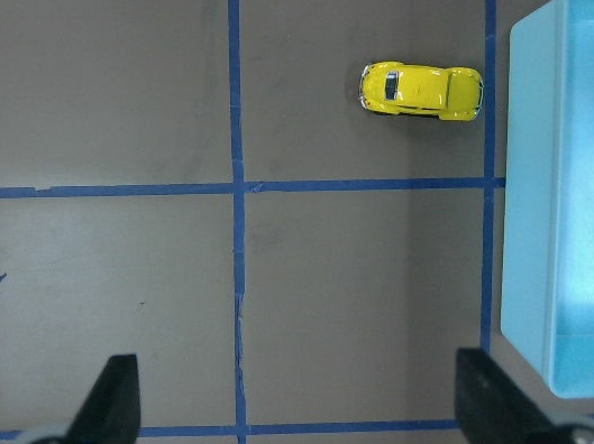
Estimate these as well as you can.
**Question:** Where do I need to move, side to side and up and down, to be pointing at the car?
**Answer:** To face the car head-on, the hand should translate 11 centimetres to the right and 11 centimetres up.

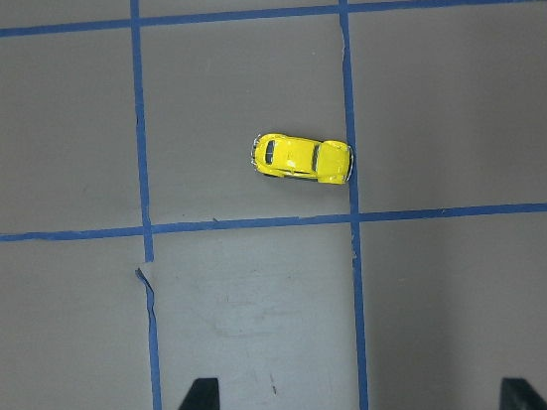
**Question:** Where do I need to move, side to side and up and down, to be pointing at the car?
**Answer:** To face the car head-on, the hand should translate 5 centimetres to the left and 10 centimetres up.

